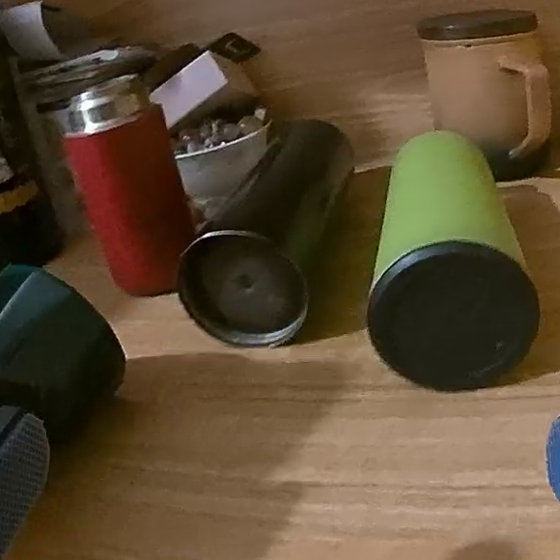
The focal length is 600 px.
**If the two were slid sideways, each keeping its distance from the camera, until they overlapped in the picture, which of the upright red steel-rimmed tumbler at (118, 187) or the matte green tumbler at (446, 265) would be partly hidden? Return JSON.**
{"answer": "the upright red steel-rimmed tumbler"}

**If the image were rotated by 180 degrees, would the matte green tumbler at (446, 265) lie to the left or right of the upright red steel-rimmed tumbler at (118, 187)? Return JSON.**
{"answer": "left"}

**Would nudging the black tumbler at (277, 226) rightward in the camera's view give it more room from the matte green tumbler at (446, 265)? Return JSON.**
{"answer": "no"}

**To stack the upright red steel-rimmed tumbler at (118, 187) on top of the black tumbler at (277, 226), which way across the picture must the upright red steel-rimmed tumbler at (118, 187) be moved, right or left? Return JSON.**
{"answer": "right"}

